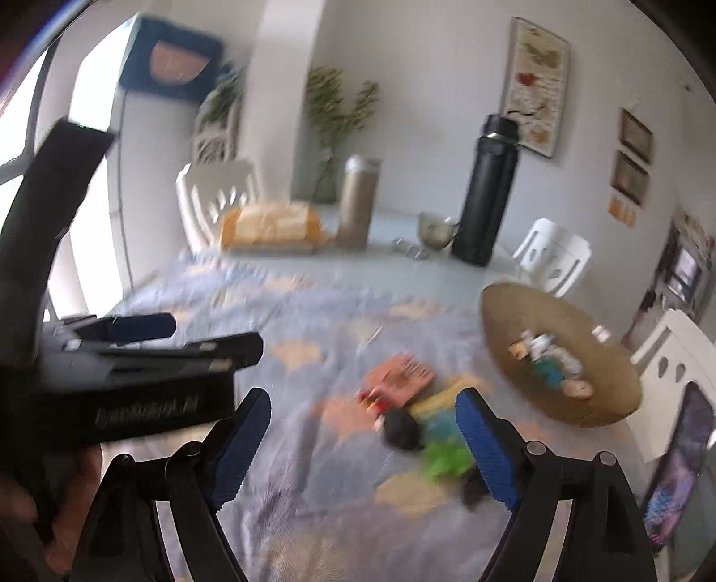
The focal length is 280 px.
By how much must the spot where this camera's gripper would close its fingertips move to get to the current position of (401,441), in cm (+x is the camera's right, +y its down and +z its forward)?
(2.9, 5.5, 6.1)

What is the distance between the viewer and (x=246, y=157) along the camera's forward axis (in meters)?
0.81

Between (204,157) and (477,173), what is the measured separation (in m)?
1.07

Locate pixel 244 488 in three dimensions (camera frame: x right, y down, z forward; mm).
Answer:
(-82, 121, 156)

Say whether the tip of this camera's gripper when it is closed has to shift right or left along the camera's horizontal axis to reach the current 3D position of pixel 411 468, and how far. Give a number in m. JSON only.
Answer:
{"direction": "right", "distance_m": 0.040}

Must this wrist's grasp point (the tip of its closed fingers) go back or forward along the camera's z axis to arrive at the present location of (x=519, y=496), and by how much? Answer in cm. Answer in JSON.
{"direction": "back", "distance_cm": 7.6}

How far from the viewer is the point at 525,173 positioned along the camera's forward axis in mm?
842

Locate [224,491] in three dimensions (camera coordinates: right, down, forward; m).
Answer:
(-0.040, 0.051, 0.062)

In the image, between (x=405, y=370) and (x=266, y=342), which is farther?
(x=266, y=342)

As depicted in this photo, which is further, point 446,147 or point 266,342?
point 446,147

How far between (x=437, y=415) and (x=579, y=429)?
8.00 inches

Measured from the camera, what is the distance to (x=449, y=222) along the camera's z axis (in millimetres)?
646

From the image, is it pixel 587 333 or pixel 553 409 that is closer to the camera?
pixel 553 409

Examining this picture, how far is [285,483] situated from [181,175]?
2.224ft

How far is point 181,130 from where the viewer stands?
0.75 m

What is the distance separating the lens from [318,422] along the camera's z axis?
0.719ft

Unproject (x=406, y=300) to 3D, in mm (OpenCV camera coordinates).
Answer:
(70, -26, 415)

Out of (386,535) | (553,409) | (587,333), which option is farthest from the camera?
(587,333)

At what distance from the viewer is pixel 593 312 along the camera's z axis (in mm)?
1080

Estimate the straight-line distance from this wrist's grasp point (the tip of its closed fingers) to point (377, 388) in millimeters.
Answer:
118

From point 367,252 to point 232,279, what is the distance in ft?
0.96

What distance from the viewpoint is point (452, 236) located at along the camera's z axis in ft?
2.15

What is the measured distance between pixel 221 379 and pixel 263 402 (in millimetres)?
27

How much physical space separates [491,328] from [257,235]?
0.42 meters

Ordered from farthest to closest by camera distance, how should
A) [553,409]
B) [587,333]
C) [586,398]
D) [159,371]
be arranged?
[587,333] > [586,398] > [553,409] > [159,371]

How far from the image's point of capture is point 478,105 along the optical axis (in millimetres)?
727

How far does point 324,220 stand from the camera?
747mm
